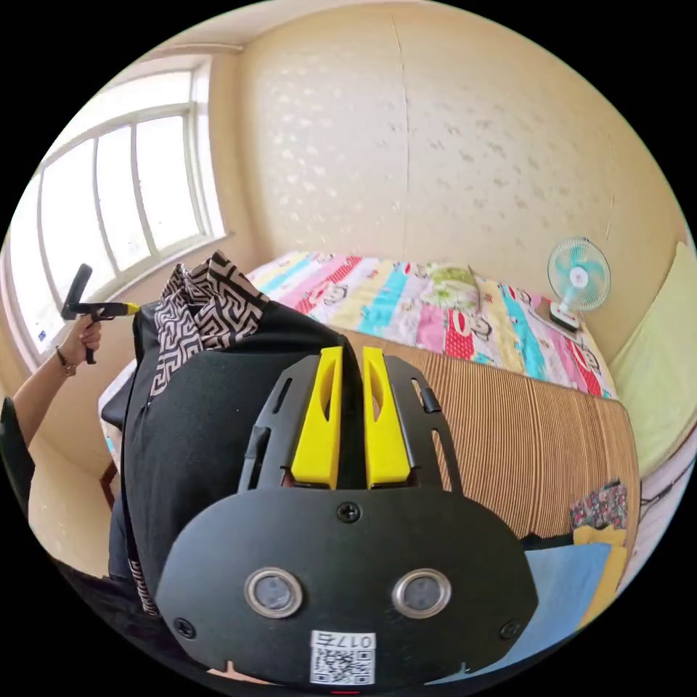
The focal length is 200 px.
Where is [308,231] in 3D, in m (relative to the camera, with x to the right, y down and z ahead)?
(-0.291, -0.939, 1.347)

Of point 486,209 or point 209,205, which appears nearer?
point 486,209

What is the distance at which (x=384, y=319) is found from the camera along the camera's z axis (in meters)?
0.781

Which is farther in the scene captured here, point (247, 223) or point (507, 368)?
point (247, 223)

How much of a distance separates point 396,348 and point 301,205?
129.9cm

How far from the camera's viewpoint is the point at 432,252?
42.43 inches

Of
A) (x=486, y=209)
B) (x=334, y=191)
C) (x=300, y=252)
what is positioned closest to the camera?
(x=486, y=209)

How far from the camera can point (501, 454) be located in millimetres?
371

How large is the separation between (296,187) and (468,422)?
5.466 feet

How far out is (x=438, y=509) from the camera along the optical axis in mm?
43

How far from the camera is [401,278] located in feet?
3.384

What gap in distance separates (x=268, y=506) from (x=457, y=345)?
2.394ft

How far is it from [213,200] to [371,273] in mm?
1392

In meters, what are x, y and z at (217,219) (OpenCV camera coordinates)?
(-1.030, -1.081, 1.197)

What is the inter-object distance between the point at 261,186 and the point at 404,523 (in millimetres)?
1936

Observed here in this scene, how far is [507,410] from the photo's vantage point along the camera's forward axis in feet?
1.474

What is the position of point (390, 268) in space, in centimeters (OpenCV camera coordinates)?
(25.7, -52.4, 113.0)

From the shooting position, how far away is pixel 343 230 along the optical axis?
1.238 m

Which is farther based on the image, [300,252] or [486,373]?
[300,252]

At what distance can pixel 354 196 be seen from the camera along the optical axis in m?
1.043

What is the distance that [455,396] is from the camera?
19.93 inches

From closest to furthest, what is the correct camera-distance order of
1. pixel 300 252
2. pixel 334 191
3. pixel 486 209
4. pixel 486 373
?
pixel 486 373, pixel 486 209, pixel 334 191, pixel 300 252

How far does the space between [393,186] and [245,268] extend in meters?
1.341
